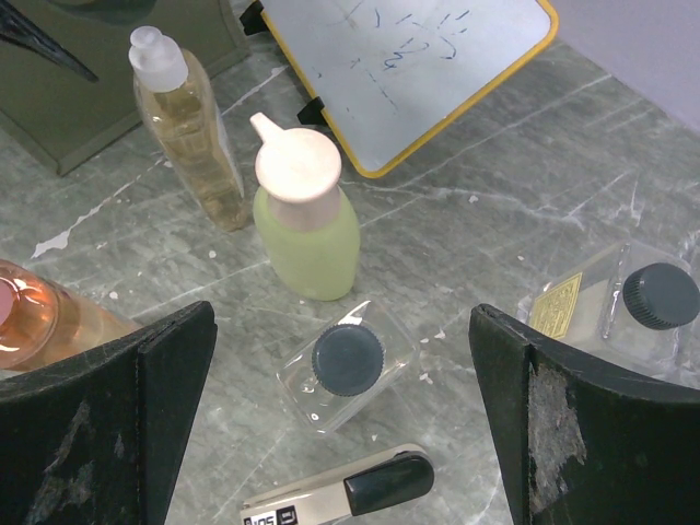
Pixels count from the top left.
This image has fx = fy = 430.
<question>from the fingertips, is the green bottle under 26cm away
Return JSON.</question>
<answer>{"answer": true}</answer>
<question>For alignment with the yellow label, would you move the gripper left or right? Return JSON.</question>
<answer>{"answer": "right"}</answer>
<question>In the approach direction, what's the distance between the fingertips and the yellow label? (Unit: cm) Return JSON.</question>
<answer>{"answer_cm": 9.0}</answer>
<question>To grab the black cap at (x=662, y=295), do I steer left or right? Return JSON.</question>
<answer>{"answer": "right"}</answer>
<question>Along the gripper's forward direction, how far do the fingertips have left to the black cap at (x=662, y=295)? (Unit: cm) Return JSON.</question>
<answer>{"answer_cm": 5.0}</answer>
